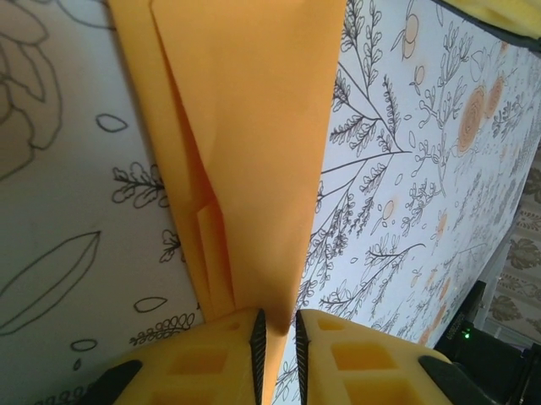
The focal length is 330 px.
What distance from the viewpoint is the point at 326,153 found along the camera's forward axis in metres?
0.096

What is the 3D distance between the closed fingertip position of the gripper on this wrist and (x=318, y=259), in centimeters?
2.7

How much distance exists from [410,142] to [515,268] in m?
0.633

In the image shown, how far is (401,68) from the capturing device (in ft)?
0.369

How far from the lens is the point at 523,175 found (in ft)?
1.453

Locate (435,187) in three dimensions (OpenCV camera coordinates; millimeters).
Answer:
(90, -8, 181)

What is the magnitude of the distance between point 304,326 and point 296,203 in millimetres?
30

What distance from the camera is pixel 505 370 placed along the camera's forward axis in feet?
1.118

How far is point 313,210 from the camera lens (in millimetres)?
85

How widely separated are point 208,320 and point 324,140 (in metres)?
0.052

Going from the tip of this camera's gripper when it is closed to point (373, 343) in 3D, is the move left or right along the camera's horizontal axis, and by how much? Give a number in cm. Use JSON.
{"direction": "right", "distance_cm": 2.0}

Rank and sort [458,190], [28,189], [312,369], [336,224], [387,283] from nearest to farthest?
[28,189], [312,369], [336,224], [387,283], [458,190]

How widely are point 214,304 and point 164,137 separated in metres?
0.042

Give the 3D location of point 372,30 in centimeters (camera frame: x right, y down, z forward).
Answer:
(2.8, -5.0, 9.4)

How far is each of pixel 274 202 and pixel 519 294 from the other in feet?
2.447

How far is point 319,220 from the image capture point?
0.105 meters

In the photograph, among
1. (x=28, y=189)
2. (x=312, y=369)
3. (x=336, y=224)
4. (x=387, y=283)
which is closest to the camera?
(x=28, y=189)

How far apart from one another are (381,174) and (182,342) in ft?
0.303

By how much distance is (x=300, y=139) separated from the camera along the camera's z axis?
0.075 metres

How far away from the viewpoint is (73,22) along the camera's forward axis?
4.4cm

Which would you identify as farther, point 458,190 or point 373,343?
point 458,190

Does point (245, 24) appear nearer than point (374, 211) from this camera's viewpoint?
Yes

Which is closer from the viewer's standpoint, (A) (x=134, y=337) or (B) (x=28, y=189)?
(B) (x=28, y=189)

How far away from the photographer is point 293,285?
0.293 feet

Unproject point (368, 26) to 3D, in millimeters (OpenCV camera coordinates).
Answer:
(27, -50, 92)

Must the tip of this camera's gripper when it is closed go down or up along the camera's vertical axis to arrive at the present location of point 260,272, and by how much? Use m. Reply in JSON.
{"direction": "up", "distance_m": 0.017}

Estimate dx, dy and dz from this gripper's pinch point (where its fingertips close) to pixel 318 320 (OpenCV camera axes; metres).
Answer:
(0.009, -0.006, -0.013)
